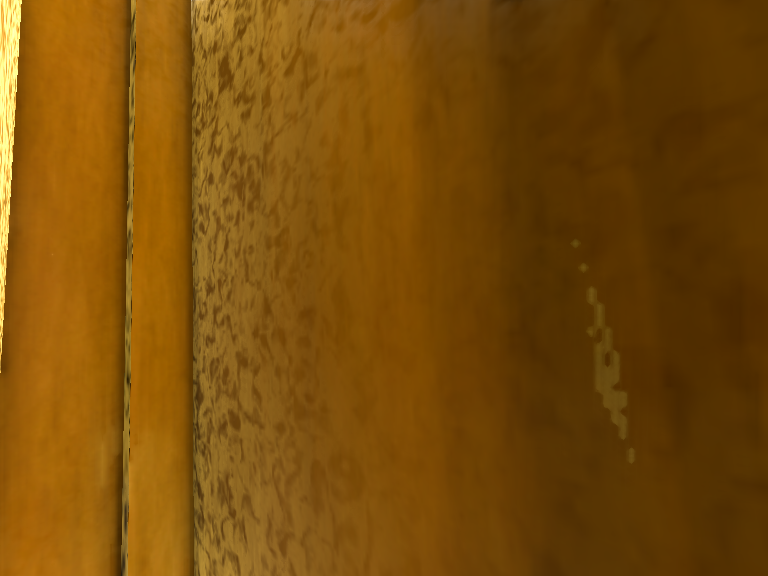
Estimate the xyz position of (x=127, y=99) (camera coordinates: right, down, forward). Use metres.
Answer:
(-0.473, -0.347, 0.726)

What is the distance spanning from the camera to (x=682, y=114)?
0.19 meters

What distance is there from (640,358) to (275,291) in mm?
385

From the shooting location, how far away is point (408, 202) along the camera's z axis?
0.32 meters

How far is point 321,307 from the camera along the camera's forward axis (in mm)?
404

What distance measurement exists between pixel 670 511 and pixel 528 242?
0.15 metres

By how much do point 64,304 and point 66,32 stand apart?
469mm

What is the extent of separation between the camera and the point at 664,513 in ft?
0.61

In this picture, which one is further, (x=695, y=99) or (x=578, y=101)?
(x=578, y=101)

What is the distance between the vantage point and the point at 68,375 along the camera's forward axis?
61.5cm

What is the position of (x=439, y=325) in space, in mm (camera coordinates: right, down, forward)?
(41, 28, 290)

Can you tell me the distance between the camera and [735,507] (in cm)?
16.8

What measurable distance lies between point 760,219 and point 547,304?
0.322 feet

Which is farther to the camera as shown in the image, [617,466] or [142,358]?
[142,358]

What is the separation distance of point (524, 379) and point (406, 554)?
178 millimetres

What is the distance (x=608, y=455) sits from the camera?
20.4cm

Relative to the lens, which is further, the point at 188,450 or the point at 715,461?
the point at 188,450

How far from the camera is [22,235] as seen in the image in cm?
60.1

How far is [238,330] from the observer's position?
55.4cm

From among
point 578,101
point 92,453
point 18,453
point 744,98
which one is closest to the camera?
point 744,98

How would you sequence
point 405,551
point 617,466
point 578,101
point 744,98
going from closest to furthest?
point 744,98, point 617,466, point 578,101, point 405,551

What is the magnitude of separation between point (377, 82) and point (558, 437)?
1.036ft

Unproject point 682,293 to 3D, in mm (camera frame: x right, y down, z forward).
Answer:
(139, 3, 184)
